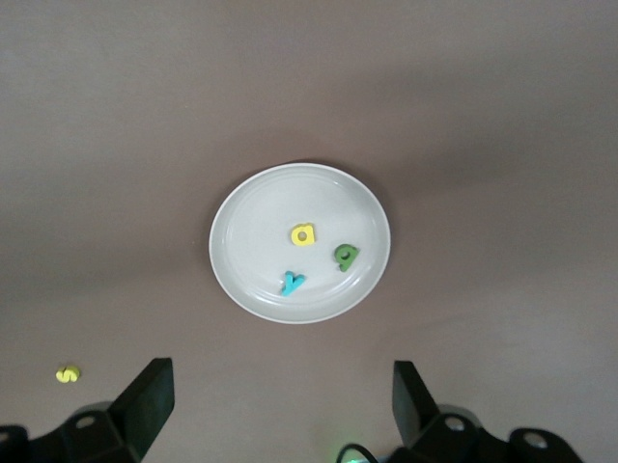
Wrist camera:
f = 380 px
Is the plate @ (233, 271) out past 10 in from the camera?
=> yep
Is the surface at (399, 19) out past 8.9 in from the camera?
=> yep
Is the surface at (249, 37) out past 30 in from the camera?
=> nope
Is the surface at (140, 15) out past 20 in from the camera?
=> nope
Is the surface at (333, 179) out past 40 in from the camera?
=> nope
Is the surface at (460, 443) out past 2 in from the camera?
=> yep
